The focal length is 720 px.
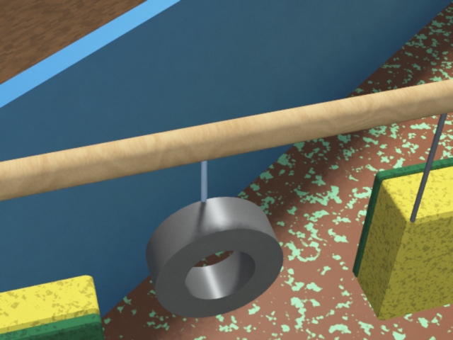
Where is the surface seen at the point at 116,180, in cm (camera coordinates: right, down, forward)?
(-9.6, 1.0, 62.3)

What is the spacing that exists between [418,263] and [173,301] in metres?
0.147

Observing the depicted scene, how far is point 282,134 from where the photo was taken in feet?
0.929

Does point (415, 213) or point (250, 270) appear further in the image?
point (415, 213)

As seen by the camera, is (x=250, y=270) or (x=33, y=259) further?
(x=33, y=259)

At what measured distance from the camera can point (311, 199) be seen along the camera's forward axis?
838 millimetres

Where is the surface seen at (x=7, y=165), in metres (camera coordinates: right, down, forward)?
(-0.080, -0.002, 0.260)

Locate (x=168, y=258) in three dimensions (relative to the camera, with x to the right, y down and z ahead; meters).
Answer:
(-0.024, 0.036, 0.294)

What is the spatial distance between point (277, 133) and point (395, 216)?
0.394ft

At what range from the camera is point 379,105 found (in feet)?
0.961

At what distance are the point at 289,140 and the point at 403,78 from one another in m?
0.775

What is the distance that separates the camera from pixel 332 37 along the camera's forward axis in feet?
2.808

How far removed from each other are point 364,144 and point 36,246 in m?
0.480

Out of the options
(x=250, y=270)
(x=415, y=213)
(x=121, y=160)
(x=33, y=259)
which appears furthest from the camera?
(x=33, y=259)

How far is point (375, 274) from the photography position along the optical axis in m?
0.411

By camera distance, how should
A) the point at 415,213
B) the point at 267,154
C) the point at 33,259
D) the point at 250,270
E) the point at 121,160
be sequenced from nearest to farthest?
the point at 121,160, the point at 250,270, the point at 415,213, the point at 33,259, the point at 267,154

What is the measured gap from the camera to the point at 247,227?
29.6 cm

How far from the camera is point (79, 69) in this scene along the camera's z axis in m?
0.520

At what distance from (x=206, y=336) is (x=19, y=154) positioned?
287mm

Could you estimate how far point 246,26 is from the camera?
68.3cm

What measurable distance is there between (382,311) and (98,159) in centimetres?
21.9

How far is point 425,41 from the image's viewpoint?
1.089 m

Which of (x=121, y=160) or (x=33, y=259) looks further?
(x=33, y=259)
